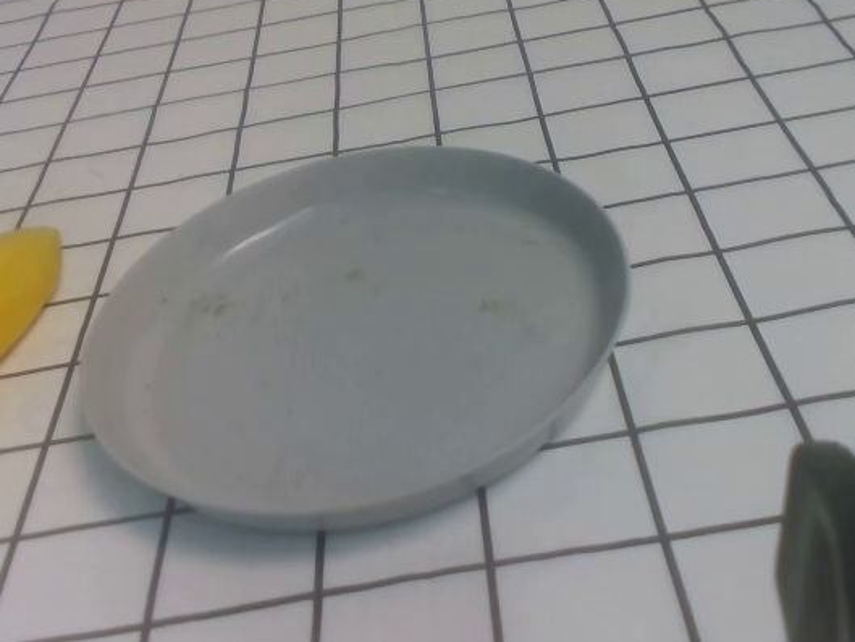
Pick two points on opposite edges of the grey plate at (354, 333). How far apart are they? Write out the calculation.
Real size ≈ 18.8 cm
Edge pixels: (82, 414), (629, 268)
Size in pixels = √((629 - 82)² + (414 - 268)²) = 566 px
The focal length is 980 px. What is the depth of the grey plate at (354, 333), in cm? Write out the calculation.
Distance from the camera = focal length × real size / size in pixels = 980 × 18.8 / 566 = 32.6 cm
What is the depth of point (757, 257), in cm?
35.8
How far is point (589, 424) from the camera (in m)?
0.31
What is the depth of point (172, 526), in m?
0.30
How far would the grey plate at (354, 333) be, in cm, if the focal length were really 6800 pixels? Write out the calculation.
Distance from the camera = focal length × real size / size in pixels = 6800 × 18.8 / 566 = 225.9 cm
